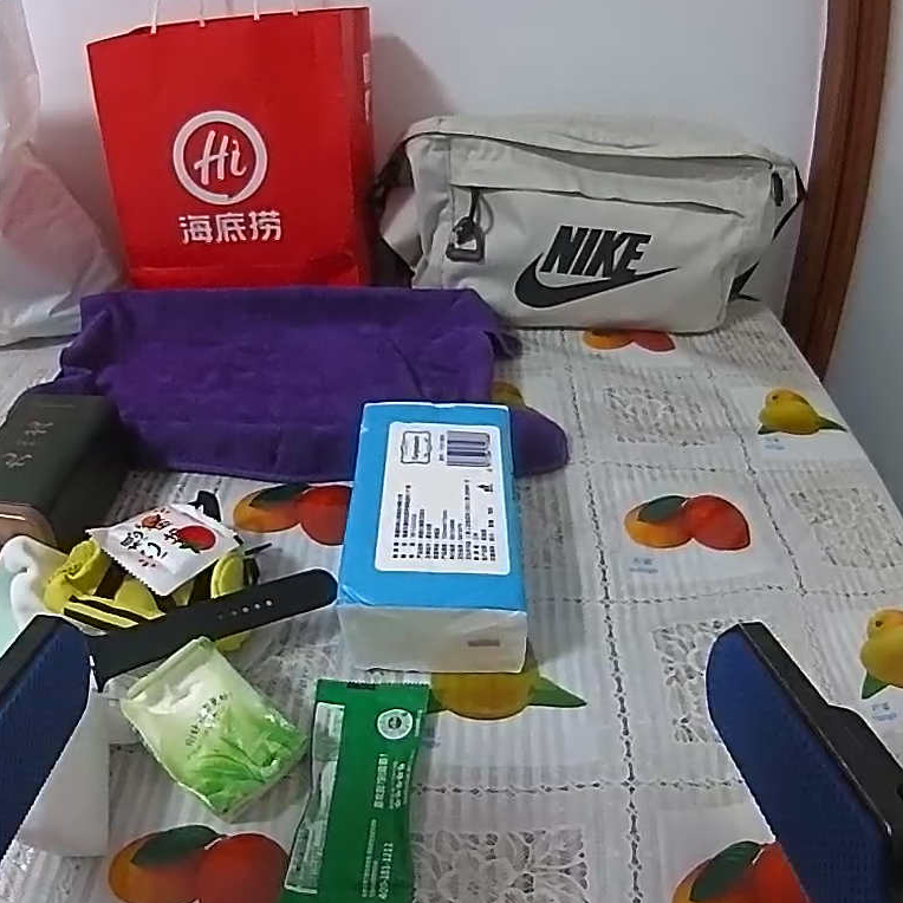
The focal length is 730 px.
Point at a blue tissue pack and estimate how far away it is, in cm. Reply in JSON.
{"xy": [433, 595], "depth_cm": 32.6}
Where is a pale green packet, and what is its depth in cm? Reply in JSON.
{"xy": [209, 728], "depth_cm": 29.7}
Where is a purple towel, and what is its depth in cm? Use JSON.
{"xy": [236, 382], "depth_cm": 57.1}
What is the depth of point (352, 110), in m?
0.579
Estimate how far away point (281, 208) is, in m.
0.608
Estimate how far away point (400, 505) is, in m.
0.372
